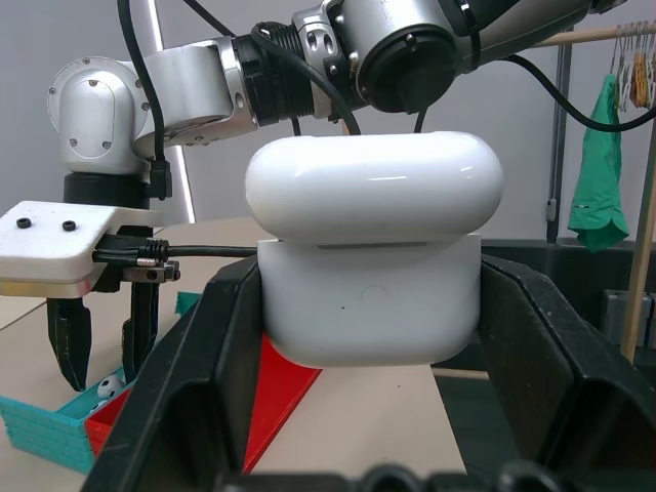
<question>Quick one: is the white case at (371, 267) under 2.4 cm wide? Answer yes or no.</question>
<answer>no</answer>
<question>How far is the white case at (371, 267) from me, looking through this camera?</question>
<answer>0.084 m</answer>
